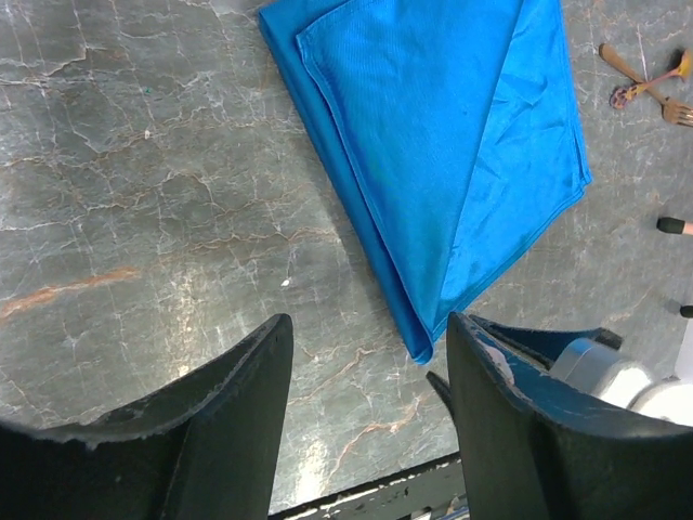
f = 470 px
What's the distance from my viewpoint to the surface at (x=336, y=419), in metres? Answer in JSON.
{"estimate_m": 0.323}
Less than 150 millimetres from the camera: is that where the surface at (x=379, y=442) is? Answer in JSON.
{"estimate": false}
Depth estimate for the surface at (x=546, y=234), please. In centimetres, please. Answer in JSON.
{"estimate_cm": 41.6}
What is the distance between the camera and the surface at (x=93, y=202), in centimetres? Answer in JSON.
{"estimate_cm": 20.9}
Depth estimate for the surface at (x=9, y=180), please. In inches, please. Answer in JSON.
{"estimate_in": 7.5}
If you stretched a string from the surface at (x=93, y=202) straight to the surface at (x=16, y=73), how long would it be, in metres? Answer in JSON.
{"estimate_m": 0.055}
